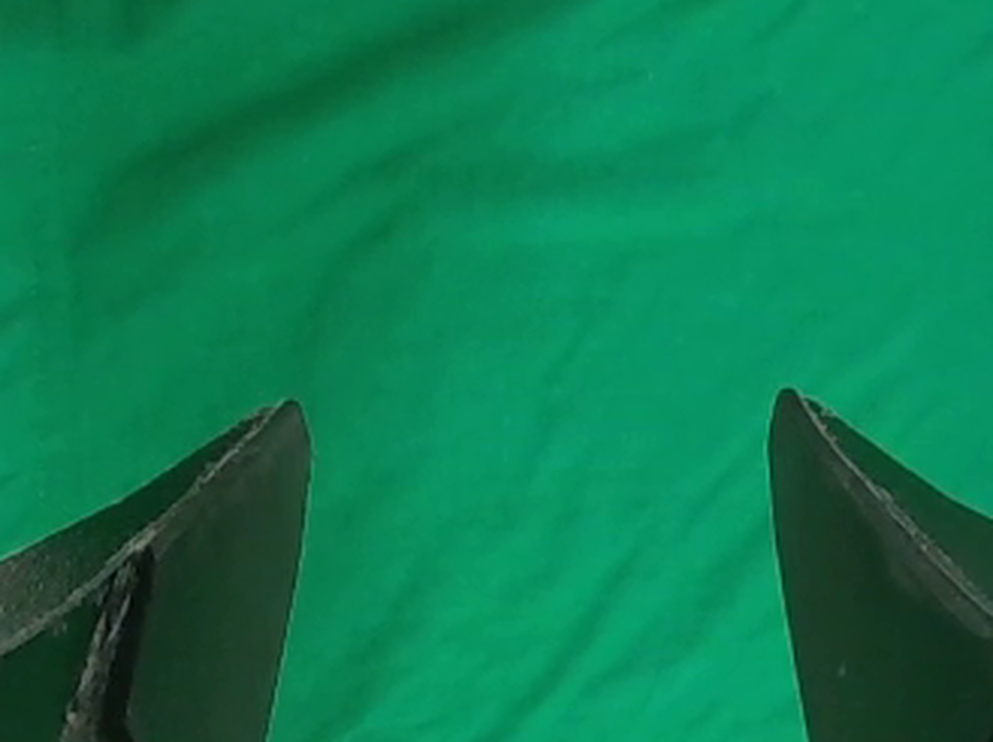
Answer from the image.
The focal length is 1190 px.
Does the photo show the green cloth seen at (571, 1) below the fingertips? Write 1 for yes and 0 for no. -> 0
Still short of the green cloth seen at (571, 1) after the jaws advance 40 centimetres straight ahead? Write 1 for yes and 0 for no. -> 0
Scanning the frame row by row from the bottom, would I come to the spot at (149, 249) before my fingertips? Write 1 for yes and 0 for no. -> 0
